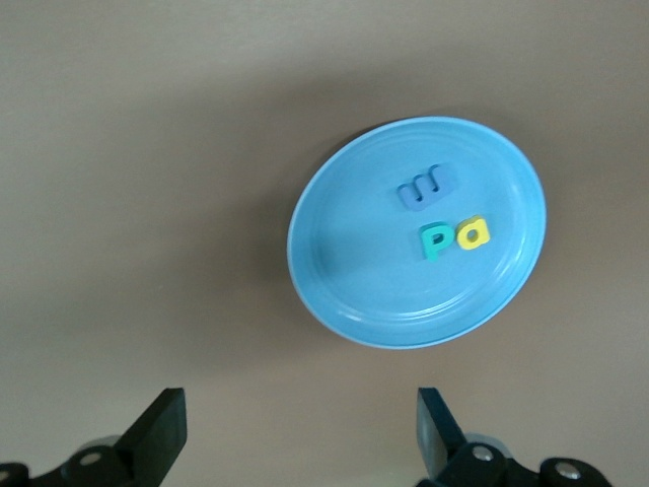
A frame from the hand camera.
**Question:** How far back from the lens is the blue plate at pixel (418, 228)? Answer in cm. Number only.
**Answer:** 31.0

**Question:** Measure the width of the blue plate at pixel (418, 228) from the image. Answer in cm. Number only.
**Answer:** 19.2

